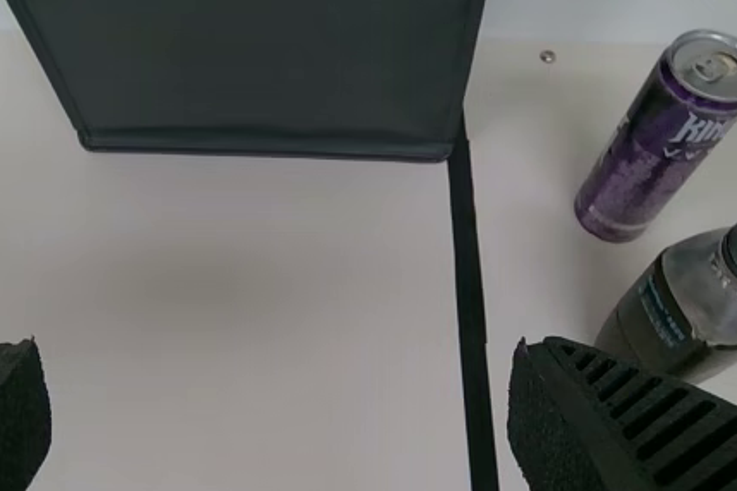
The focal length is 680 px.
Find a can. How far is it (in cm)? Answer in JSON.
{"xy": [706, 79], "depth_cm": 37.8}
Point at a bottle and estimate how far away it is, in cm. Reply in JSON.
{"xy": [717, 294], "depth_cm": 33.8}
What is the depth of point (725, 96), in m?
0.374
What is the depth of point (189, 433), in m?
0.439
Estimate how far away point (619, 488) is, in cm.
7.7
